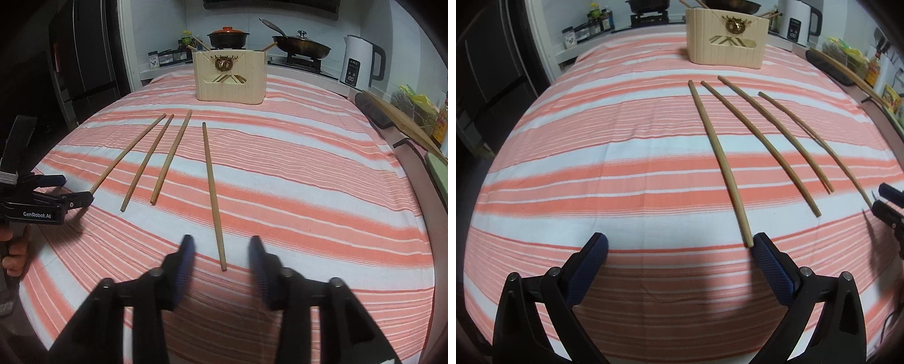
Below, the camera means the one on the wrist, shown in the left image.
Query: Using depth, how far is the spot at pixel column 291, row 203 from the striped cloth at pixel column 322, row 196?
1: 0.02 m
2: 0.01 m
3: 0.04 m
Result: 3
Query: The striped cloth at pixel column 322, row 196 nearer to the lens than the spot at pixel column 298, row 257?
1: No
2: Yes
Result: 1
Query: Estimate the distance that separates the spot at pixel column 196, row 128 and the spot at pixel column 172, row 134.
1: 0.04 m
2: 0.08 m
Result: 1
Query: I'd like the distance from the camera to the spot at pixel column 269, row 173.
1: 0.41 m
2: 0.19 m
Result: 2
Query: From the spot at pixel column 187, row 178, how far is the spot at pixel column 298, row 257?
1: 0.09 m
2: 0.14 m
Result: 2
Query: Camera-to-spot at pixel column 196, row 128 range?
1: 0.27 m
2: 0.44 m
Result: 1
